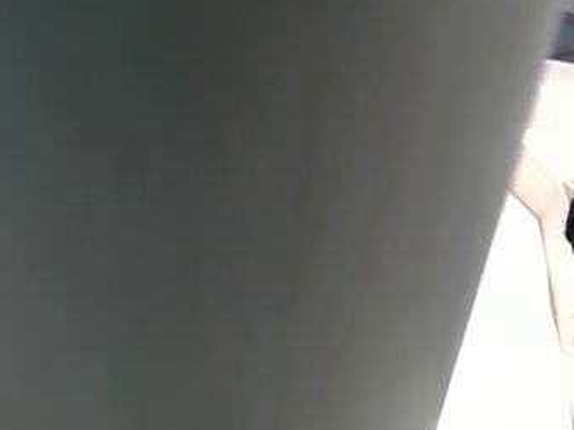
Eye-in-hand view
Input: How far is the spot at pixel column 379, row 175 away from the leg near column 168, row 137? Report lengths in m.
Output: 0.014 m.
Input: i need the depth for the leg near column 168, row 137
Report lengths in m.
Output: 0.037 m.
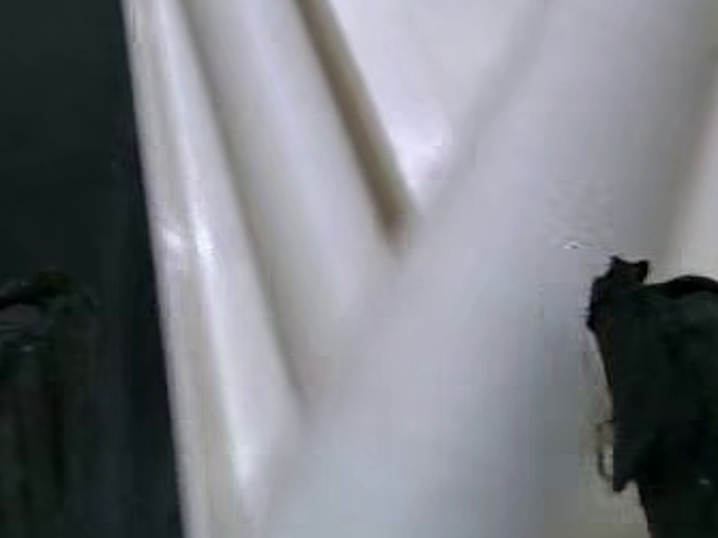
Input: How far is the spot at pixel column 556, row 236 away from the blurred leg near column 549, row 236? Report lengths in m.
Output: 0.001 m.
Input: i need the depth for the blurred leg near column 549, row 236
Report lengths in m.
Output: 0.129 m.
